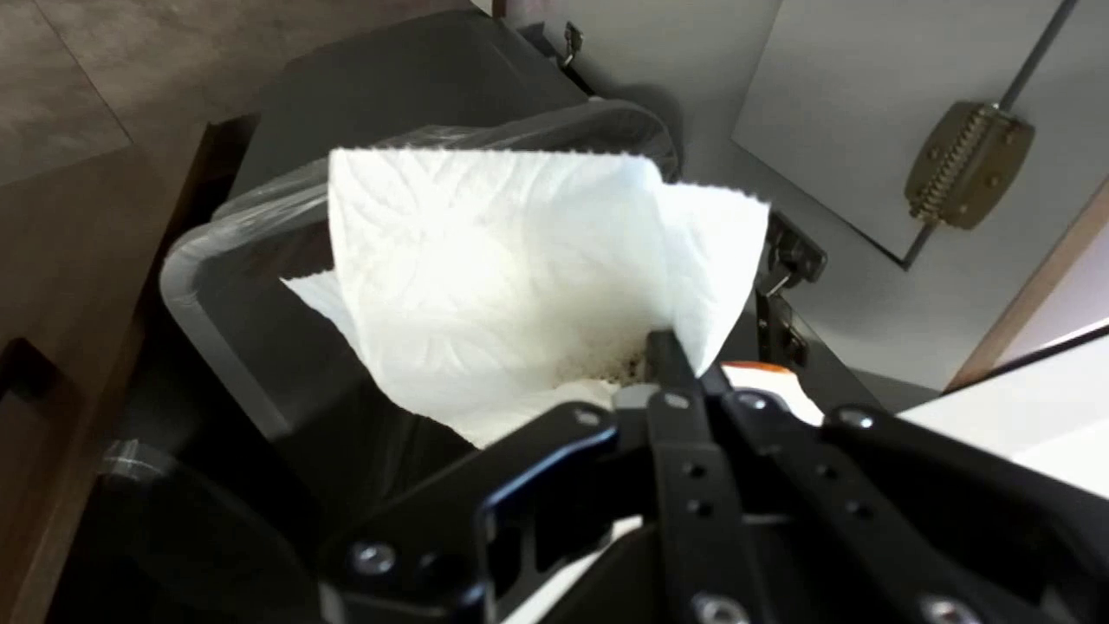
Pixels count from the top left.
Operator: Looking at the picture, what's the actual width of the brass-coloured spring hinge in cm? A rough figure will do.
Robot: 4 cm
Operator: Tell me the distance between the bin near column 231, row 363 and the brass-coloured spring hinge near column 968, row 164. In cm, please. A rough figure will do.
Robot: 50 cm
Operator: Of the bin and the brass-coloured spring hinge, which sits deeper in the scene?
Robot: the bin
